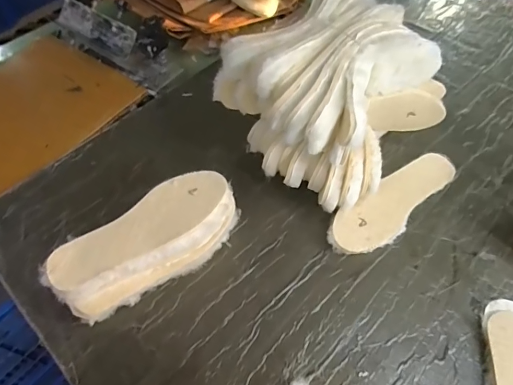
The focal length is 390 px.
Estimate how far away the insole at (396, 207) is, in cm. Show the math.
Endpoints: (333, 248), (451, 162)
Physical size ≈ 23.8 cm
Size in the image = √((451 - 333)² + (248 - 162)²) = 146 px
Distance = focal length · physical size / size in the image = 390 · 23.8 / 146 = 63.6 cm
